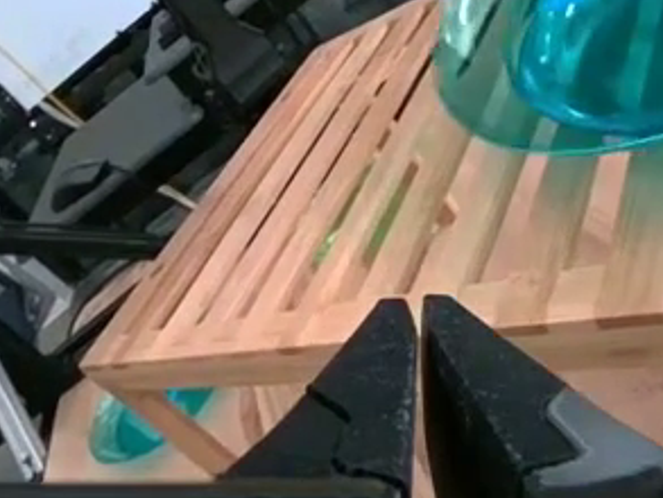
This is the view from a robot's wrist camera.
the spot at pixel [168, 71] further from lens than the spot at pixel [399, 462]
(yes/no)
yes
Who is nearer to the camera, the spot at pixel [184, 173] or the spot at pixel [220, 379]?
It looks like the spot at pixel [220, 379] is nearer.
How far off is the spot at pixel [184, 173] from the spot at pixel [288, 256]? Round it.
Best guess: 34 inches.
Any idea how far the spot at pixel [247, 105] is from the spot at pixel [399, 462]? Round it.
They're about 26 inches apart.
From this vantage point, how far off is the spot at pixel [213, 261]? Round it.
Roughly 13 inches.
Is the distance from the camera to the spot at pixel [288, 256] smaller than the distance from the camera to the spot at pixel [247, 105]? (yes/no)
yes
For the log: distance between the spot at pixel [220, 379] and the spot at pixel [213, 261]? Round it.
About 3 inches.
